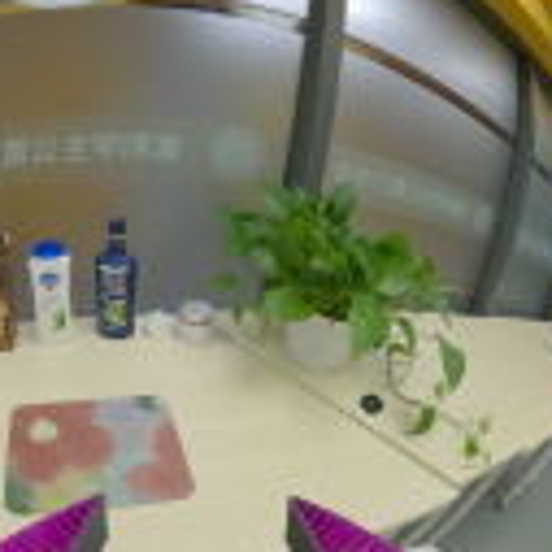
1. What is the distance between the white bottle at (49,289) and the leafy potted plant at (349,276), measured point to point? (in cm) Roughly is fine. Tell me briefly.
54 cm or so.
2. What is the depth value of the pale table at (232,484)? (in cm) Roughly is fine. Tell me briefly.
Roughly 45 cm from the viewpoint.
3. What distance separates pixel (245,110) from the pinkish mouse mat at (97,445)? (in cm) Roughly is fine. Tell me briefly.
Just about 75 cm.
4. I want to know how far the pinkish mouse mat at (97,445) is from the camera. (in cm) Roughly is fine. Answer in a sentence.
I'd say 45 cm.
